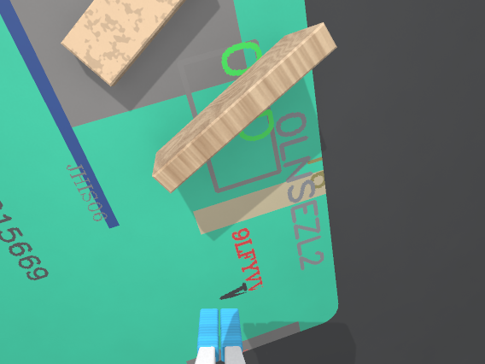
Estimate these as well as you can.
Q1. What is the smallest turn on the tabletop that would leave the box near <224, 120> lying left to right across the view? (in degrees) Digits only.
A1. 38

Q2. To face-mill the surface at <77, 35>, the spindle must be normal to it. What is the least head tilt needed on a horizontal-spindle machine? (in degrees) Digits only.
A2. 90

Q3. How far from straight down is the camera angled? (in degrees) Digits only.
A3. 27

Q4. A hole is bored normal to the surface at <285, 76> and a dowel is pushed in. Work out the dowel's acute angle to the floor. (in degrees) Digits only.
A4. 90

